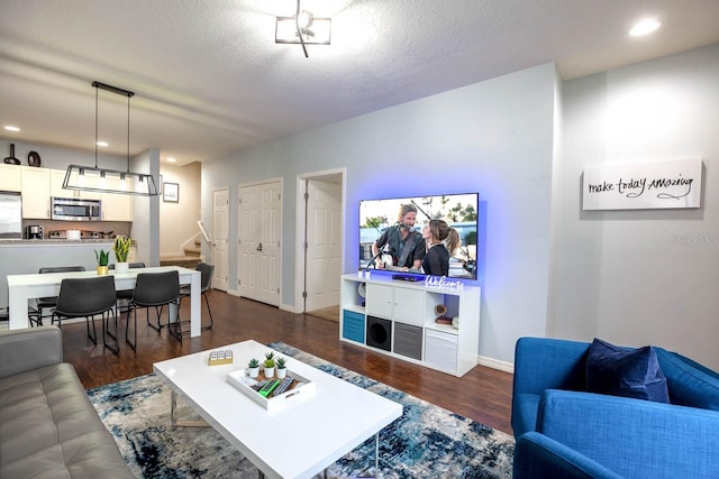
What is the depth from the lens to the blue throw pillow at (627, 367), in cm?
136.6
